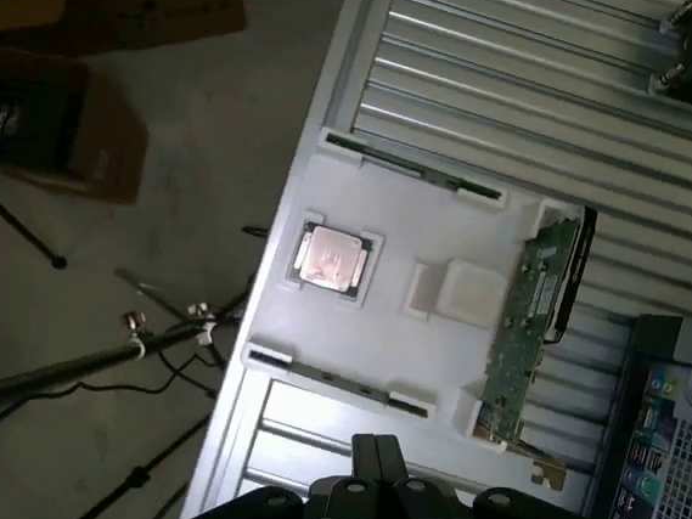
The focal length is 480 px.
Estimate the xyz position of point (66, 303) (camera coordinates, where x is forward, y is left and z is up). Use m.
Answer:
(1.206, 0.717, -0.112)

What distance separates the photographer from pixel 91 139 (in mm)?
948

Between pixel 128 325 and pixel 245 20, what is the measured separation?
984mm

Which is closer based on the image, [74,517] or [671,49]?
[671,49]

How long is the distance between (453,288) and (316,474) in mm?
219

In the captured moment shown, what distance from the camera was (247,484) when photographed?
36.3cm

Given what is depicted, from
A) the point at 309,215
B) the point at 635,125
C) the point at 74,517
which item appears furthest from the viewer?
the point at 74,517

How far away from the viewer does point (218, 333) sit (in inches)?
39.78

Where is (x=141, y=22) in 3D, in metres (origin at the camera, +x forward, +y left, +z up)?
(1.153, 0.495, 0.574)

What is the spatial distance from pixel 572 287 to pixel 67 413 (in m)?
1.28

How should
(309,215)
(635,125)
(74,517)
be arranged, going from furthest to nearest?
(74,517) → (635,125) → (309,215)

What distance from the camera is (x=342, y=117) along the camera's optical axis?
385 mm

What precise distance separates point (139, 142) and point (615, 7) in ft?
3.55

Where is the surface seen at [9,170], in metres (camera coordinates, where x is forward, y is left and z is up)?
(1.001, 0.716, 0.189)

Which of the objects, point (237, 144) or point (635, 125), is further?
point (237, 144)

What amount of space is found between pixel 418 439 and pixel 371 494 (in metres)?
0.28

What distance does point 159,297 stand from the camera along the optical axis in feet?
3.94

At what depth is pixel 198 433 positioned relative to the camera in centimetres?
117.4

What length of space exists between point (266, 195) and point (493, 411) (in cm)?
98.2

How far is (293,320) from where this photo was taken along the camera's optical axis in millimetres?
365

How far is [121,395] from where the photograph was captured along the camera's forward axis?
46.62 inches

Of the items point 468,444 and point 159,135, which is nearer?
point 468,444

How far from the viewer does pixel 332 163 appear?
374 millimetres
